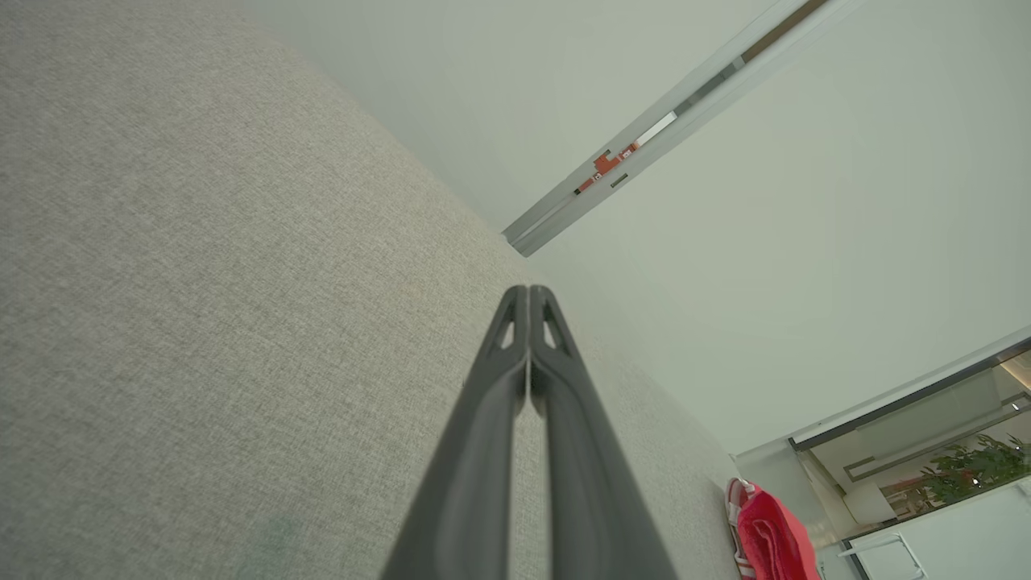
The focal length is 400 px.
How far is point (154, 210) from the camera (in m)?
0.18
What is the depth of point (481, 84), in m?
0.67
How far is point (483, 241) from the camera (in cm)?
42.4
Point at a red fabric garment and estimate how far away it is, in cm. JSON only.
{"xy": [771, 530], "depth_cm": 43.6}
